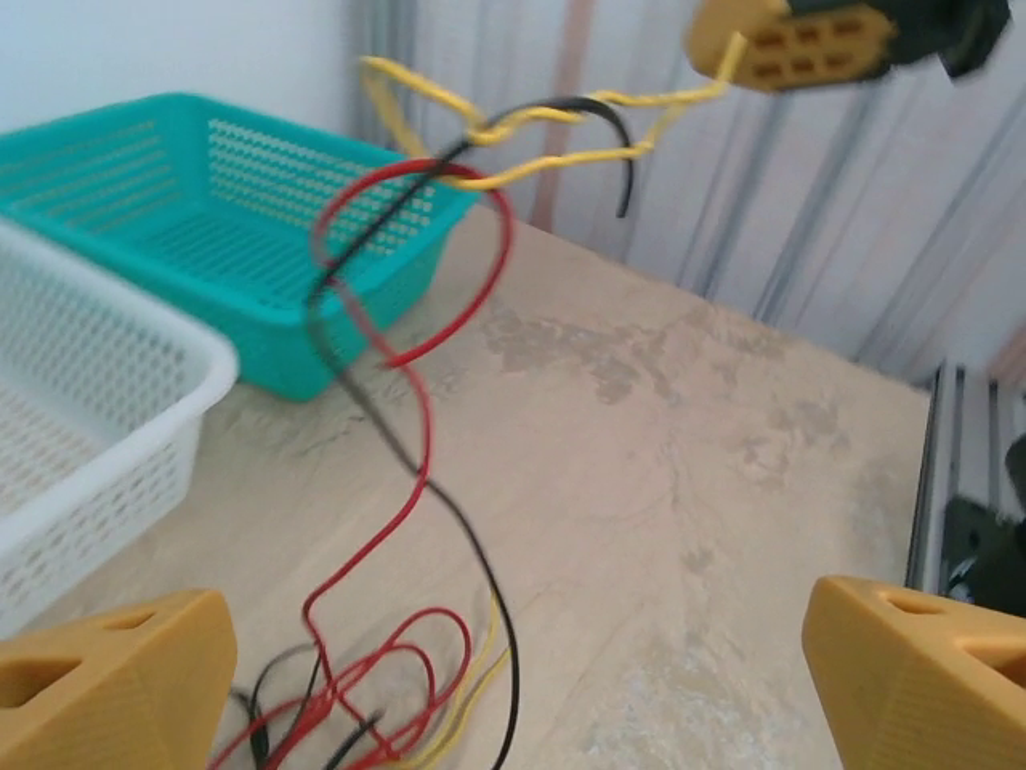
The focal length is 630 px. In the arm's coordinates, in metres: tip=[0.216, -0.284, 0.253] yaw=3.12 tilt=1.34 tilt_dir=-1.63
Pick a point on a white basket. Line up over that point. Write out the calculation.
White basket: at (113, 377)
Spot straight below the gripper: below the picture
Gap right in the picture ~ -0.220 m
Gap up in the picture ~ 0.243 m
Picture right, in the arm's axes = (cos(yaw), sin(yaw)) = (cos(3.12), sin(3.12)) = (-1.000, 0.022)
Picture up, in the arm's axes = (-sin(yaw), cos(yaw)) = (-0.022, -1.000)
Move = gap right * picture right + gap up * picture up = -0.220 * (-1.000, 0.022) + 0.243 * (-0.022, -1.000) = (0.215, -0.248) m
New position = tip + move = (0.216, -0.284) + (0.215, -0.248) = (0.431, -0.532) m
Distance to move = sqrt(0.215**2 + (-0.248)**2) = 0.328 m
Lined up before the move (within 0.02 m)? 0.328 >= 0.02, so no
